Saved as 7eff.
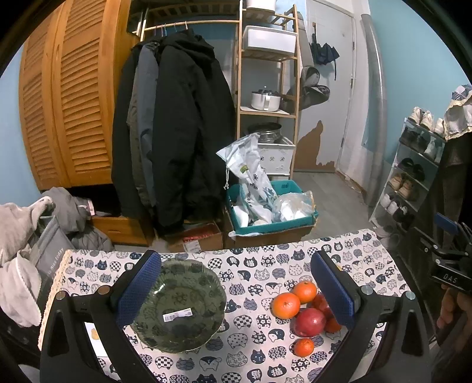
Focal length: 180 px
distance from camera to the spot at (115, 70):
17.4 inches
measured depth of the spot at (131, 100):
19.6 inches
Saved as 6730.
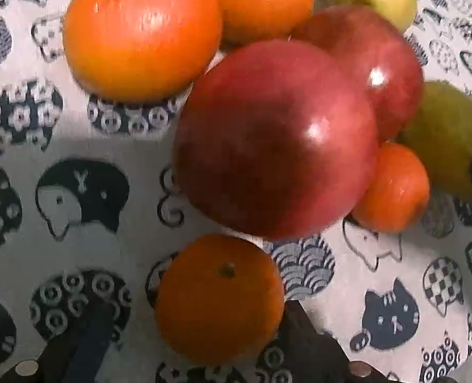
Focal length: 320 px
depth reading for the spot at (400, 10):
6.5 inches
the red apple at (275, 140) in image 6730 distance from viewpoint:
3.4 inches
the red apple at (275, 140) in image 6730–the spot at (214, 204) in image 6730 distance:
1.2 inches
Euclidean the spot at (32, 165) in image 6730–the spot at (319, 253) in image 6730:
5.4 inches
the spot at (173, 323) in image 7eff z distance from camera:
13.3 inches
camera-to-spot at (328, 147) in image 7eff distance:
68.9 inches
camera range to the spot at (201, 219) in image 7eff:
38.9 inches
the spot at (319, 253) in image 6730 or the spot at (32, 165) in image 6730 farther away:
the spot at (319, 253) in image 6730
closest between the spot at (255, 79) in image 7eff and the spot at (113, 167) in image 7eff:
the spot at (113, 167) in image 7eff
